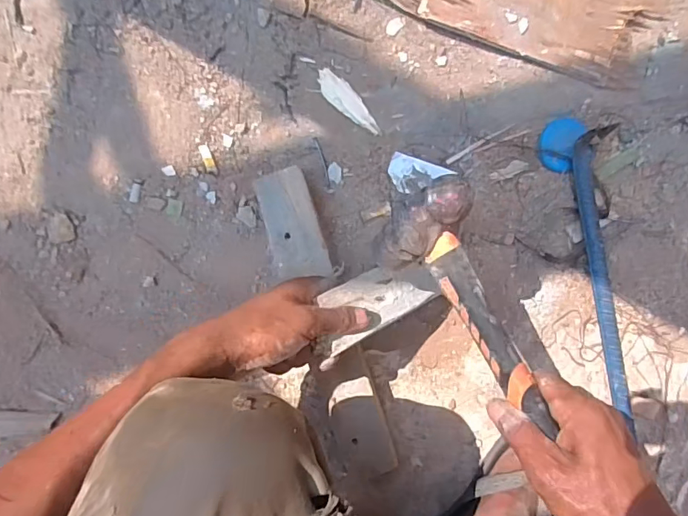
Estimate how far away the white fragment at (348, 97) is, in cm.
48.7
